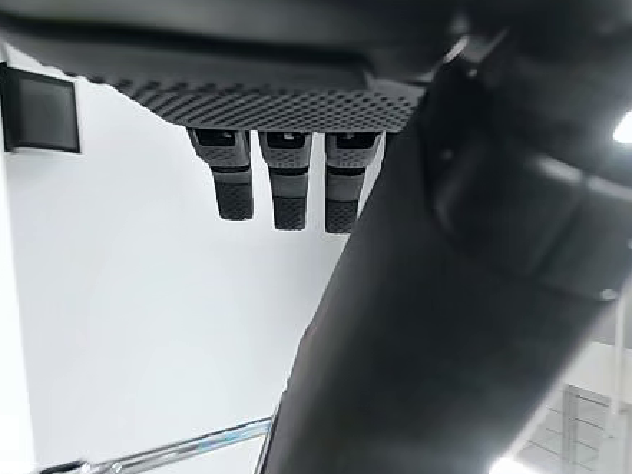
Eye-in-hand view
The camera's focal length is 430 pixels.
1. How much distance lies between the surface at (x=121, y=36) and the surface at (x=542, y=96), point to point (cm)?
About 4.4 cm.
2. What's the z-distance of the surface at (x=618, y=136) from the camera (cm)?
That's 4.6 cm.
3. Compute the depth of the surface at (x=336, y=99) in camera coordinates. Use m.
The surface at (x=336, y=99) sits about 0.075 m away.
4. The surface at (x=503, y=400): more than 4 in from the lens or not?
no
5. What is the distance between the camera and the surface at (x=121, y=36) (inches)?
Approximately 1.8 in.
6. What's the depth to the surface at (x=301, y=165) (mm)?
Somewhere near 153 mm.
